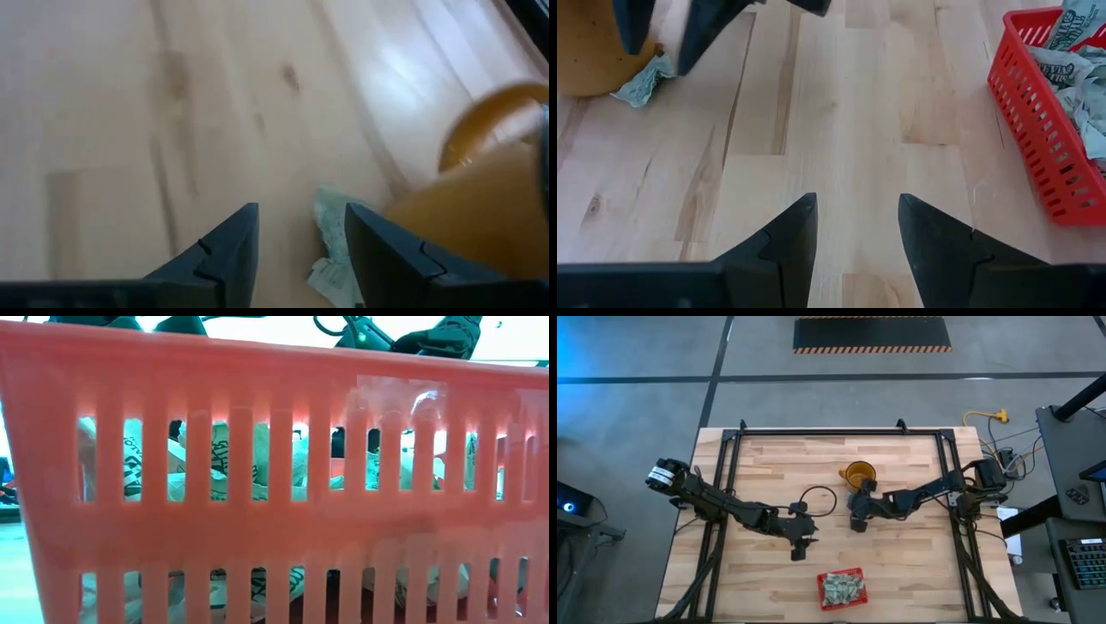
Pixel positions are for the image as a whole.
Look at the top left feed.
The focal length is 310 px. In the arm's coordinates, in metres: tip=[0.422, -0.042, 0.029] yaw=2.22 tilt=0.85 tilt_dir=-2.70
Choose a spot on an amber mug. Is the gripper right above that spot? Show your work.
Amber mug: at (489, 207)
Going straight down, the gripper lands at: (282, 245)
Gap right in the image ≈ 0.052 m
Gap up in the image ≈ 0.001 m
Image right, in the arm's axes = (cos(yaw), sin(yaw)) = (cos(2.22), sin(2.22)) = (-0.605, 0.797)
Image up, in the arm's axes = (-sin(yaw), cos(yaw)) = (-0.797, -0.605)
Move = gap right × image right + gap up × image up = 0.052 × (-0.605, 0.797) + 0.001 × (-0.797, -0.605) = (-0.032, 0.041) m
Goal = tip + move = (0.422, -0.042) + (-0.032, 0.041) = (0.390, -0.001) m
Length of the move = √((-0.032)² + 0.041²) = 0.052 m
Lined up (within 0.02 m)? 0.052 ≥ 0.02, so no
